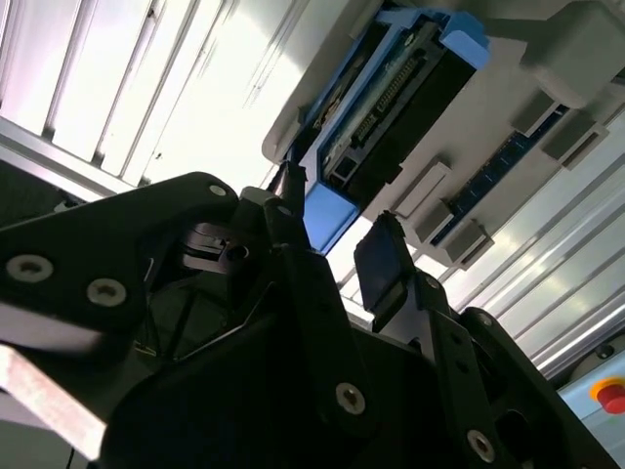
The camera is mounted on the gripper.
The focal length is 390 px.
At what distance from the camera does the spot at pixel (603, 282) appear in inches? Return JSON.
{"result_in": 14.9}
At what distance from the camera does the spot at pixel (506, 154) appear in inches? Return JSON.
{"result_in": 11.5}
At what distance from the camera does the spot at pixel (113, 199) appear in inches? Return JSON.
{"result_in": 3.3}
